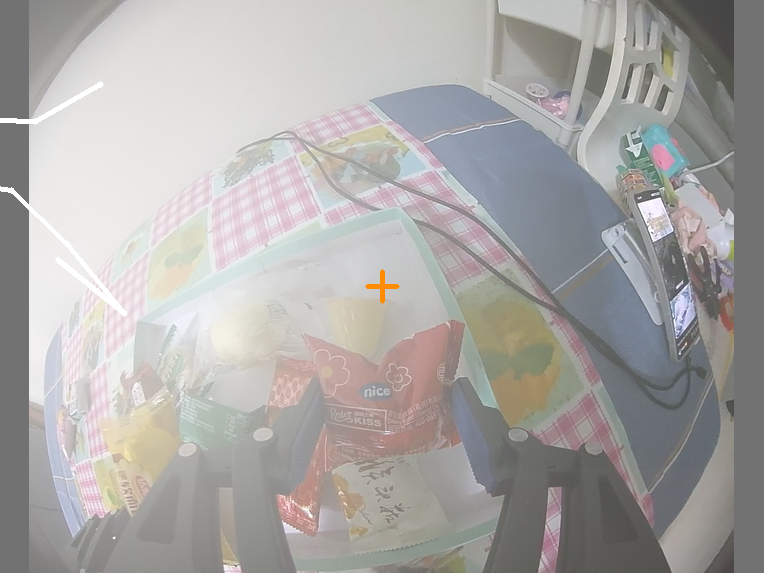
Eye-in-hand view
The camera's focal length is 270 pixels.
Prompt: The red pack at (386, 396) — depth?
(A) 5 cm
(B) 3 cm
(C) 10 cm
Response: (C)

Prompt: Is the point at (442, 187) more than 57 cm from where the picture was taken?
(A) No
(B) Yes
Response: (A)

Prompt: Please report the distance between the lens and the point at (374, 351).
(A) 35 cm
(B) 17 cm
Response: (B)

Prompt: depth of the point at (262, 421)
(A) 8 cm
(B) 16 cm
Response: (B)

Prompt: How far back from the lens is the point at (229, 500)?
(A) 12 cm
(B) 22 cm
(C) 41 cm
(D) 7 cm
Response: (A)

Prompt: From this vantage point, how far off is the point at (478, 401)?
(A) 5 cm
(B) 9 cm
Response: (B)

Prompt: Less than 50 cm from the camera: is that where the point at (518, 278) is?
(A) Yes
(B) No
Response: (A)

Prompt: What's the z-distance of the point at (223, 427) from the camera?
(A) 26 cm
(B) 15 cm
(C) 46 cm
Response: (B)

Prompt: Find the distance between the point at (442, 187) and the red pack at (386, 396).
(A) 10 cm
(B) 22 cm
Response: (B)

